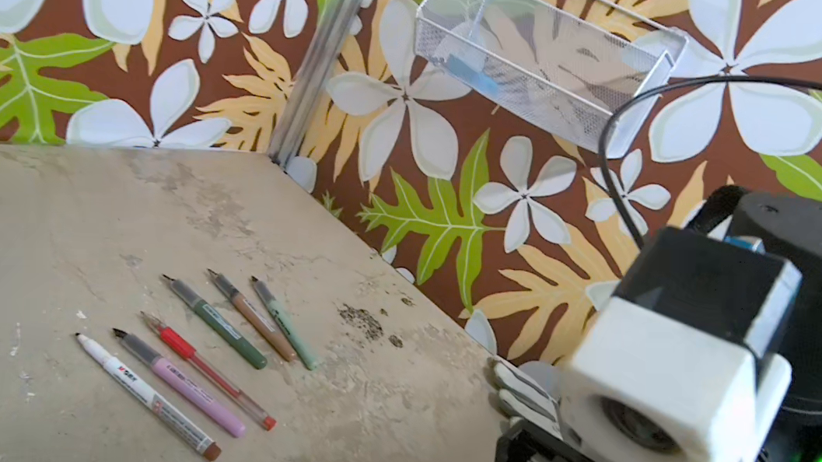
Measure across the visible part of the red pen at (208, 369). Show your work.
True span ~ 13.7 cm
Opposite edges: (141, 312), (274, 425)
Apparent span = sqrt((274 - 141)**2 + (425 - 312)**2) = 175 px
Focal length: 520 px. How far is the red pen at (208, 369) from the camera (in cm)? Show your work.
Distance = focal length * true span / apparent span = 520 * 13.7 / 175 = 40.7 cm
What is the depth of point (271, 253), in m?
0.599
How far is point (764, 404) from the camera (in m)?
0.104
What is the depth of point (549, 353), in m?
0.730
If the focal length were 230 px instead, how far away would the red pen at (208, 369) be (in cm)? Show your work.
Distance = focal length * true span / apparent span = 230 * 13.7 / 175 = 18.0 cm
